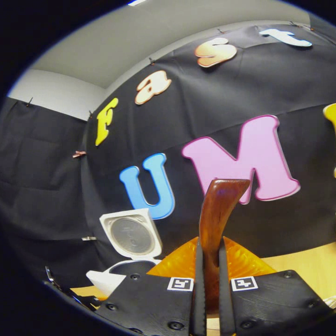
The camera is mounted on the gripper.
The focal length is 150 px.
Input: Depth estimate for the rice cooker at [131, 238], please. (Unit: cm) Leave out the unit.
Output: 50
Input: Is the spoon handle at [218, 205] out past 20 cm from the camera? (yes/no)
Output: no
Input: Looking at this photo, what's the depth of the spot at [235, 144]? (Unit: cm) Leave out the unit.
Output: 44
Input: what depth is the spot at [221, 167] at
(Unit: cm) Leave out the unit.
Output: 47
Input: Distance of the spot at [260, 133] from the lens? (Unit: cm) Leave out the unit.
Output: 39
